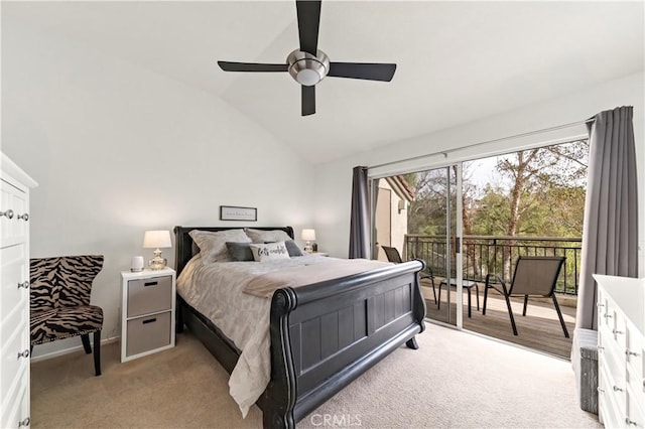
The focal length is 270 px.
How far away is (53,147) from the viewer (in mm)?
2646

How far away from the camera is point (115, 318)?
9.69 ft

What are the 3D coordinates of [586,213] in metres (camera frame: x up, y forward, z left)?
(0.00, 2.34, -2.28)

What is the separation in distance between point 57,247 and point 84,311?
869mm

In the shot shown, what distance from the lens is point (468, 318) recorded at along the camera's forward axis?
3.54m

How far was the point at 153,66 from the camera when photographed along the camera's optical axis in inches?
125

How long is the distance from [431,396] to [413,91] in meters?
2.86

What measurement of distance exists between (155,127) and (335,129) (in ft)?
7.61

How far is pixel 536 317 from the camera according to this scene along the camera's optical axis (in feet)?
11.5

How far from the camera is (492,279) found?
408cm

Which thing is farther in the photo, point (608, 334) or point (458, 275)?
point (458, 275)

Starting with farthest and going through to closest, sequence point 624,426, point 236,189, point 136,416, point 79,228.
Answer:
point 236,189 → point 79,228 → point 136,416 → point 624,426

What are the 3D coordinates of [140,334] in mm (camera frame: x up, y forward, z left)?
(-1152, 2584, 1741)

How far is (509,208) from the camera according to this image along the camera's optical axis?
4293 mm

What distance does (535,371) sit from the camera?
2.30 meters

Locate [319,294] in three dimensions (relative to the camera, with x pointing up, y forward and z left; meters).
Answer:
(-0.49, 1.66, 0.02)

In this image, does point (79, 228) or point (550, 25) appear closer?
point (550, 25)

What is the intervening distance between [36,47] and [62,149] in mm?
966

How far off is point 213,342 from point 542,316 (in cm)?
402

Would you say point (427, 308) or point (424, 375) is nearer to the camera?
point (424, 375)

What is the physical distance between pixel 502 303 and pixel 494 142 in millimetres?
2542

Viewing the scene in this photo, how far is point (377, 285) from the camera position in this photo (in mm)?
2195

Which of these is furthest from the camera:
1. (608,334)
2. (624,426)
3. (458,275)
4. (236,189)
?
(236,189)
